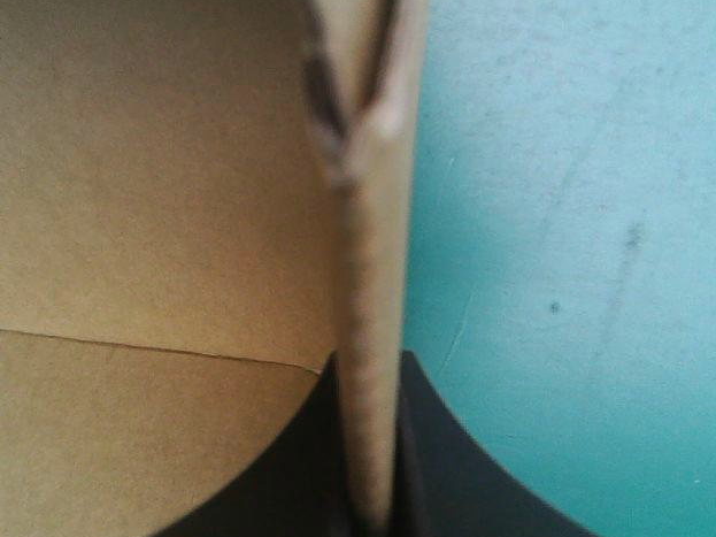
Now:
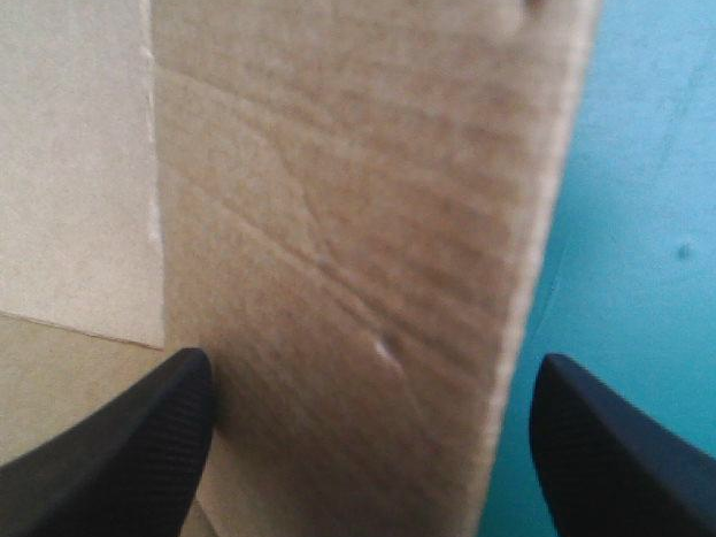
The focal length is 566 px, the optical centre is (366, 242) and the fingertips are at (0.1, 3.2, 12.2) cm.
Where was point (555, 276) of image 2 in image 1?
[462, 319]
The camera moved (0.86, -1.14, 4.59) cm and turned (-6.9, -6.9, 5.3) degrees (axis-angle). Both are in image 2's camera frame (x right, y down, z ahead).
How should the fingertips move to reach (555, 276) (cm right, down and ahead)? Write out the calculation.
Match in image 1: (462, 319)
Lens distortion: small
Without the rotation = (462, 319) rotated by (6.9, 6.9, -5.3) degrees = (537, 239)
Shift in y = 239 - 276 = -37 px
Pixels from centre = 239 - 242 = -3 px
Depth = (focal length * move down - pixels from centre * move ahead) / shift = (566 * (-1.14) - (-3) * 4.59) / (-37) = (-645.24 - (-13.77)) / (-37) = -631.47 / (-37) = 17.1 cm
Right of the camera = (x - centre x) * depth / focal length = (555 - 366) * 17.1 / 566 = 5.7 cm
Down from the camera = (y - centre y) * depth / focal length = (276 - 242) * 17.1 / 566 = 1.0 cm
From the fingertips = (right, down, depth) - fingertips = (5.7, 1.0, 17.1) - (0.1, 3.2, 12.2) = (5.6, -2.2, 4.9) cm
Between the fingers? no
